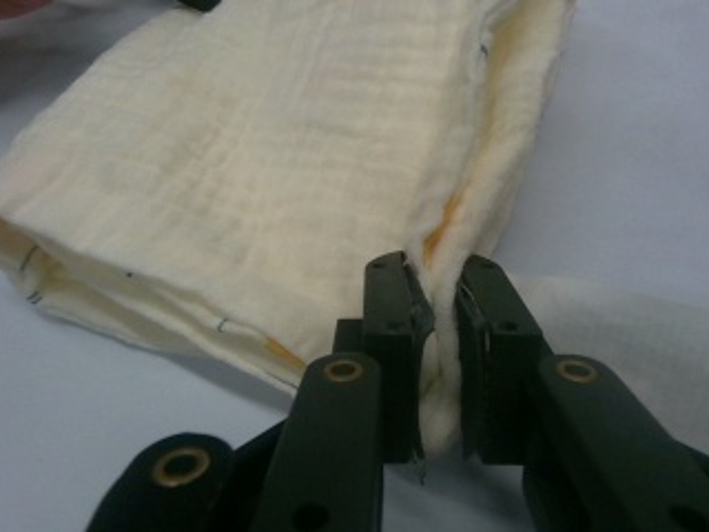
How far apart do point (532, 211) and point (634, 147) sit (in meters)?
0.039

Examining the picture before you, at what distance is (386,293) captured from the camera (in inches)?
3.52

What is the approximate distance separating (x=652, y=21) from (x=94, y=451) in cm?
19.9

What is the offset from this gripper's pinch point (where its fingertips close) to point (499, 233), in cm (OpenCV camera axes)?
(1.8, -1.6, 0.2)

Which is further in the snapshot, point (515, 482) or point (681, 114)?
point (681, 114)

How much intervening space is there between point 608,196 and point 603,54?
0.050m

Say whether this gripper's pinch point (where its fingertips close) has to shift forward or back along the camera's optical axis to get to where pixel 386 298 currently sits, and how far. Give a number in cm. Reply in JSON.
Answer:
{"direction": "back", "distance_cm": 2.4}

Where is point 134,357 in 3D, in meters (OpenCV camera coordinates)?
(-0.055, 0.023, 0.124)

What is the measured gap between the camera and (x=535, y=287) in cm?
9.8

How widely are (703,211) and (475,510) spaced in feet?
0.286

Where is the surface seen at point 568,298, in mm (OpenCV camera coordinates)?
(43, 7, 95)

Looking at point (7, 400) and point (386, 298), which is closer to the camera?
point (386, 298)

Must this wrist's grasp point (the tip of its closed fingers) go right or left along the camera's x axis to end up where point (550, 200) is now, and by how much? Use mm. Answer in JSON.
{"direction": "right", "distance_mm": 32}

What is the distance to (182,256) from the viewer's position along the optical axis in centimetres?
11.6

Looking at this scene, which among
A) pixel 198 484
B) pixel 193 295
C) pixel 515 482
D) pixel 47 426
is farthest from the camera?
pixel 47 426

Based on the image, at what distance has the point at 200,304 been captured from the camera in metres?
0.109

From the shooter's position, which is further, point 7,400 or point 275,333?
point 7,400

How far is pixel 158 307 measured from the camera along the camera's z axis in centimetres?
11.4

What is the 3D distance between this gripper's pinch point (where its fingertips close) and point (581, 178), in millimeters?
55

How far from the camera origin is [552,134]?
12.3cm

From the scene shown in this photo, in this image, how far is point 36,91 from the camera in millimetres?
205

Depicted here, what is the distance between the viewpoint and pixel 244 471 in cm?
6.1

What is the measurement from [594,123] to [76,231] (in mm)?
136

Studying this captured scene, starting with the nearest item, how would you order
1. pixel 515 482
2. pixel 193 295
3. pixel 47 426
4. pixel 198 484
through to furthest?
1. pixel 198 484
2. pixel 515 482
3. pixel 193 295
4. pixel 47 426

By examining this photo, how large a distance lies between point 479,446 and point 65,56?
0.755 feet

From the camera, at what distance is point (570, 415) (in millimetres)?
59

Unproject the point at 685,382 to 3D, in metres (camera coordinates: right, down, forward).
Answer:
(0.061, 0.022, 0.085)
